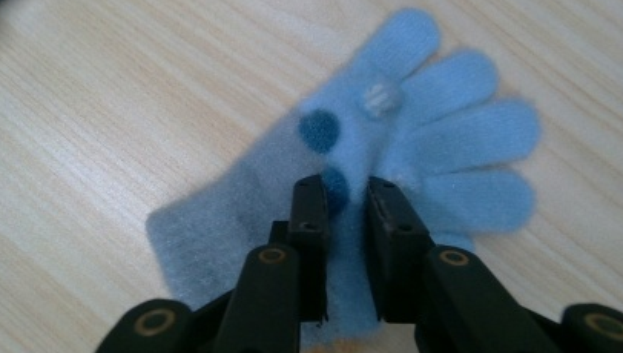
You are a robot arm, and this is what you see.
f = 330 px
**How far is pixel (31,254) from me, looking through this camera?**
about 4.6 inches

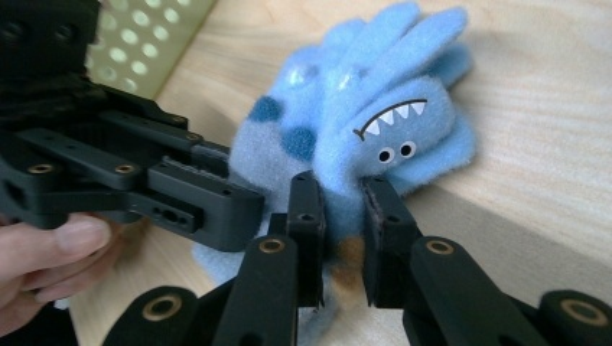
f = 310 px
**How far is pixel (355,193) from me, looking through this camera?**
about 3.5 inches

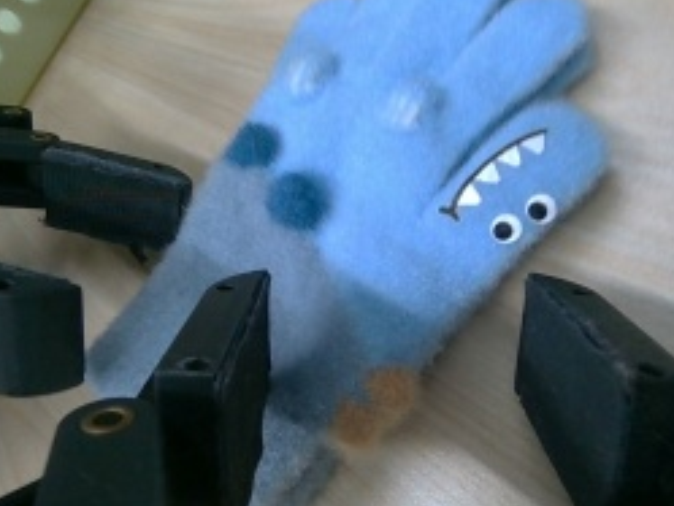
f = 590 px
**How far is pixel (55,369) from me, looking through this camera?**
about 4.4 inches

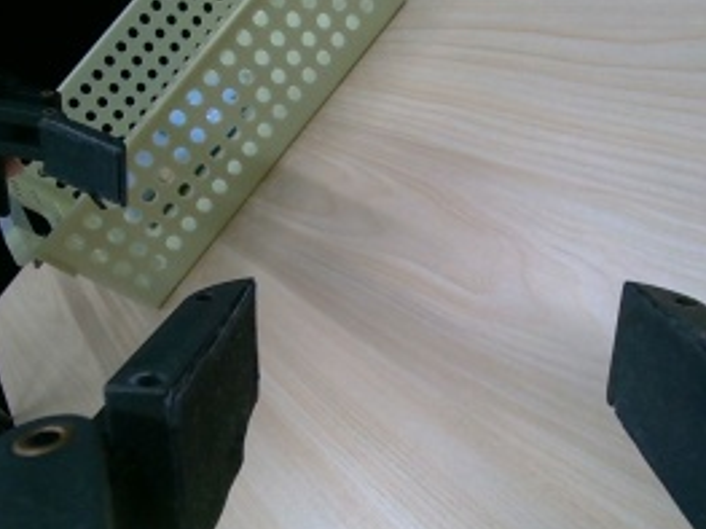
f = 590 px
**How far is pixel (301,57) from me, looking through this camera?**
about 14.4 inches

